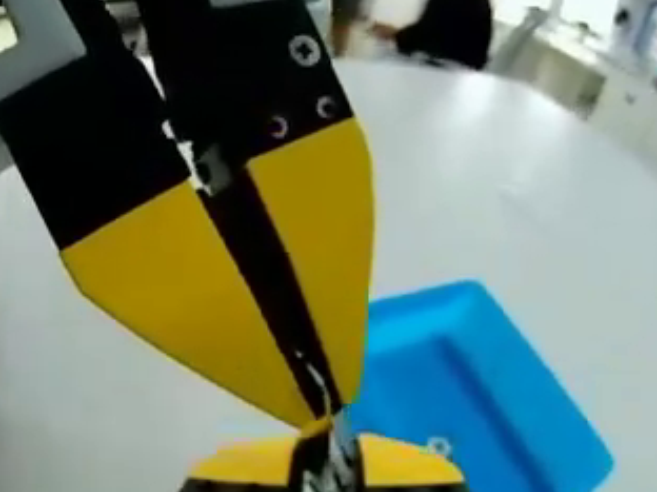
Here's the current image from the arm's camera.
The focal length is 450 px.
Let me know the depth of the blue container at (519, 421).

approximately 271 mm

